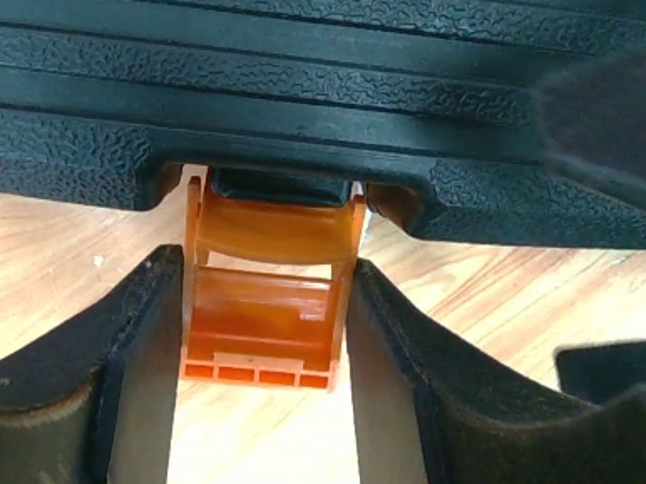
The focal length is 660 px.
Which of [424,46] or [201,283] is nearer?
[424,46]

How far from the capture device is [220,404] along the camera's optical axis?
0.638ft

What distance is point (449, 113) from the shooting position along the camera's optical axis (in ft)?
0.335

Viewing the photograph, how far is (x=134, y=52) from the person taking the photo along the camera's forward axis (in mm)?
95

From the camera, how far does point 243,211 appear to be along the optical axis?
0.122 meters

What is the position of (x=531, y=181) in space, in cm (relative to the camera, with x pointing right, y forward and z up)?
(3.3, 10.7, 1.0)

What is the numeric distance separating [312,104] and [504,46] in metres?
0.031

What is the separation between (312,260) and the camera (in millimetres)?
124

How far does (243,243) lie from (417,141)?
0.040 metres

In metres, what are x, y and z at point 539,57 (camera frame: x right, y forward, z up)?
(0.033, 0.102, 0.029)

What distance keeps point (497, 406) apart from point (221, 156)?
0.180ft

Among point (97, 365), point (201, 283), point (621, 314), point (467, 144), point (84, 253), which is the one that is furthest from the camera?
point (621, 314)

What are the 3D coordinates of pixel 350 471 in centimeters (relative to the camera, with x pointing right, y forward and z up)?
(0.8, 20.8, -7.0)

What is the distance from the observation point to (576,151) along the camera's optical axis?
0.240 feet

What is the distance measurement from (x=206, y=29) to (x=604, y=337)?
159mm

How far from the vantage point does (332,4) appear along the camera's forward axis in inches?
3.76

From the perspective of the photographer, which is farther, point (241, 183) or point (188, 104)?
point (241, 183)

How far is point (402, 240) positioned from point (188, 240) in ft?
0.241

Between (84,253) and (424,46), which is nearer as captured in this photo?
(424,46)

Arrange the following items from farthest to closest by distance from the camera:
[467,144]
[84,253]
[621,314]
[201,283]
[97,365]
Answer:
[621,314] → [84,253] → [201,283] → [467,144] → [97,365]

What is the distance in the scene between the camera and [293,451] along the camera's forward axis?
0.203 m

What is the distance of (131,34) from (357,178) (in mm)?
41

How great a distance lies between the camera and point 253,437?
0.200m
